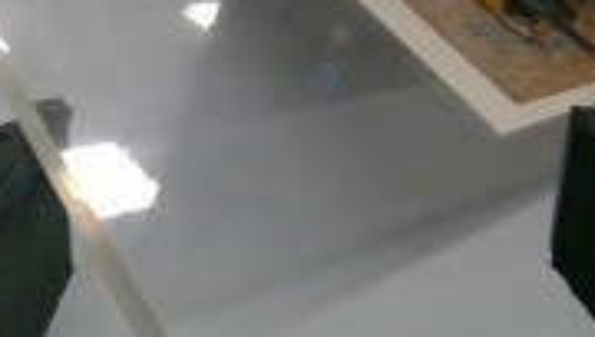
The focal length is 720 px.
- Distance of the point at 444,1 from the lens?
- It's about 17.9 centimeters away.
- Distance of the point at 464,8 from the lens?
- It's about 18.0 centimeters away.
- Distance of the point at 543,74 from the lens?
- It's about 16.8 centimeters away.
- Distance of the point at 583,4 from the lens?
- It's about 20.4 centimeters away.
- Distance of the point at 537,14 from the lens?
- It's about 19.0 centimeters away.
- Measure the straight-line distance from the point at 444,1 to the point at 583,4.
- My estimate is 5.0 centimeters.
